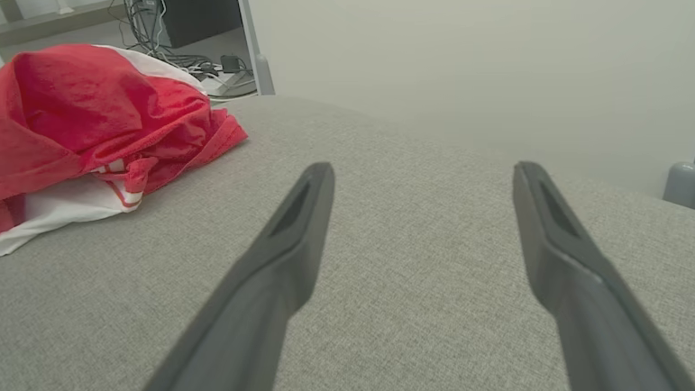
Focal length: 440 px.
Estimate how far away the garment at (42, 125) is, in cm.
30.9
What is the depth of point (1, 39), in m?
2.016
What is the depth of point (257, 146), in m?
0.452
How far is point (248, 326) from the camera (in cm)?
6.5
